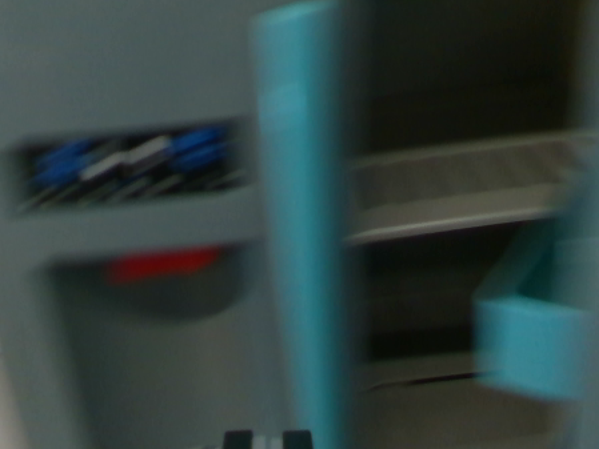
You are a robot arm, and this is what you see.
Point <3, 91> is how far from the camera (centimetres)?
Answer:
Estimated at 27.8 cm.
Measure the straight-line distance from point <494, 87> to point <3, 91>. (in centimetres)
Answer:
Approximately 35.5 cm.
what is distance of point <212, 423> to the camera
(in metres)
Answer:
Close to 0.393 m.
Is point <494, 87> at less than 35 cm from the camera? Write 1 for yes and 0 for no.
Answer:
0
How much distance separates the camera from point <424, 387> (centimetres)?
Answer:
Estimated at 49.5 cm.
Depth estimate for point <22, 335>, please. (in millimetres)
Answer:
Point <22, 335> sits about 327 mm away.
